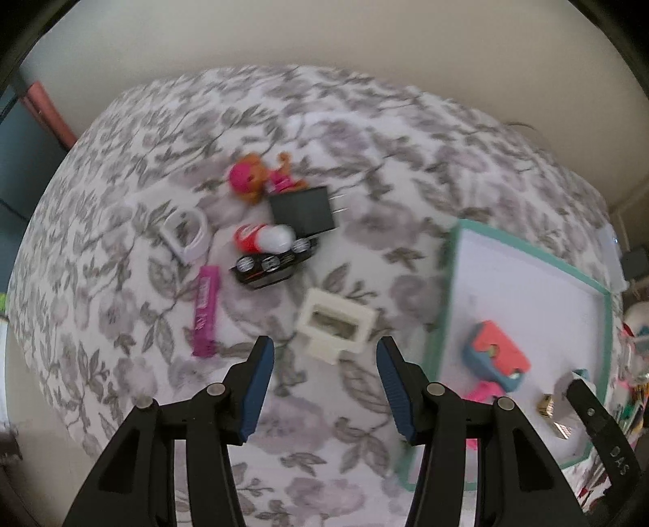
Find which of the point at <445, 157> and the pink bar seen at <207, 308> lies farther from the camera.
the point at <445, 157>
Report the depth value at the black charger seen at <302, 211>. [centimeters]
19.0cm
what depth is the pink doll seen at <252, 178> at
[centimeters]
20.7cm
